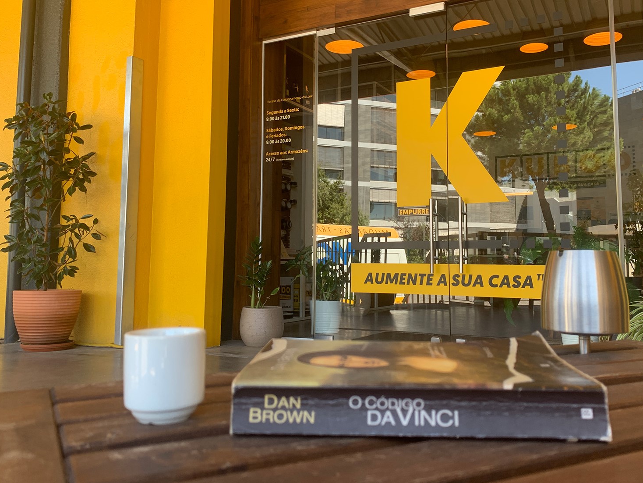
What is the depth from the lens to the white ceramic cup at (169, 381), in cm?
62.3
